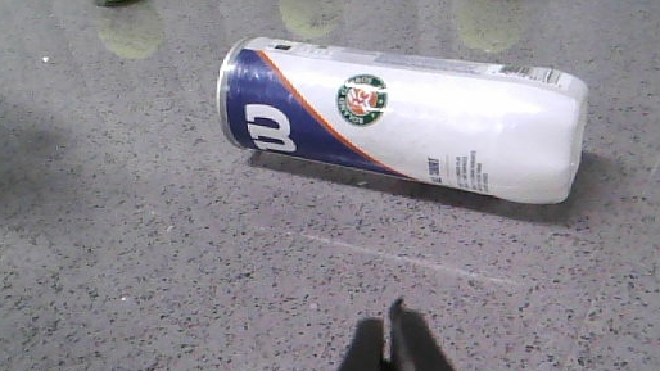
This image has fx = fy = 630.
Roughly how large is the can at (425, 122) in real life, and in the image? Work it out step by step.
Physical size ≈ 21.2 cm
Endpoints: (217, 99), (581, 140)
Apparent size = sqrt((581 - 217)^2 + (140 - 99)^2) = 366 px
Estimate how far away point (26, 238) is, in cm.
37.6
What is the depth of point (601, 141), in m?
0.405
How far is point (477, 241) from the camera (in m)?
0.343
